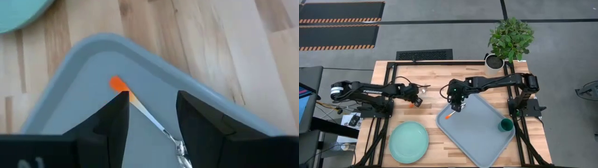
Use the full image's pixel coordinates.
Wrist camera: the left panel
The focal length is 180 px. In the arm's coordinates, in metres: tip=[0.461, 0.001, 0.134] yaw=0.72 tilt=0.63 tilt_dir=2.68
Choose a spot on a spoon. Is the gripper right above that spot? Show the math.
Spoon: at (144, 110)
Spot straight below the gripper: (171, 104)
Offset right in the image ≈ -0.036 m
Offset up in the image ≈ -0.008 m
Image right, in the arm's axes = (cos(yaw), sin(yaw)) = (cos(0.72), sin(0.72)) = (0.752, 0.659)
Image up, in the arm's axes = (-sin(yaw), cos(yaw)) = (-0.659, 0.752)
Move = offset right × image right + offset up × image up = -0.036 × (0.752, 0.659) + (-0.008) × (-0.659, 0.752) = (-0.022, -0.030) m
Target = tip + move = (0.461, 0.001) + (-0.022, -0.030) = (0.439, -0.029) m
Distance to move = √((-0.022)² + (-0.030)²) = 0.037 m
Lined up (within 0.02 m)? 0.037 ≥ 0.02, so no
